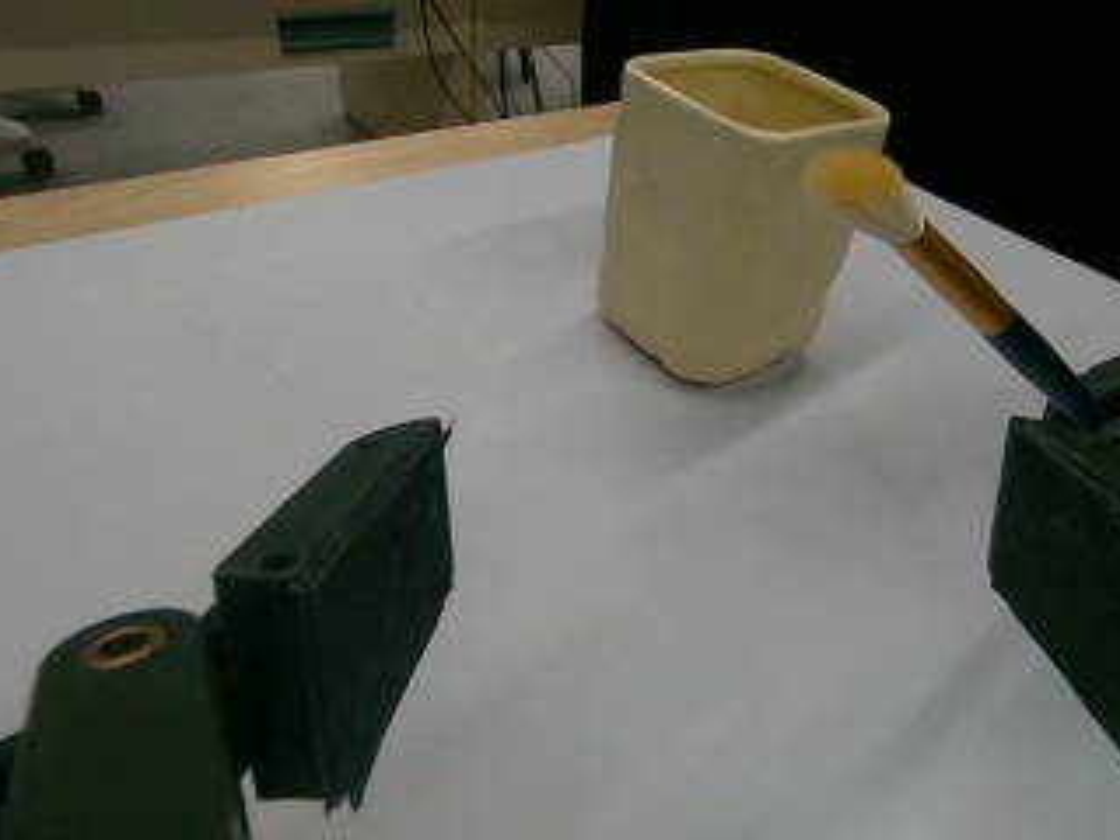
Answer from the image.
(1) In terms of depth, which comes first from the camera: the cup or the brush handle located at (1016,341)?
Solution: the brush handle
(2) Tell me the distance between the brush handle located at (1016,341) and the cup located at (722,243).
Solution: around 13.6 cm
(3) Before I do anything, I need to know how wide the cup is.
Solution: around 9.5 cm
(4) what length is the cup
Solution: around 13.5 cm
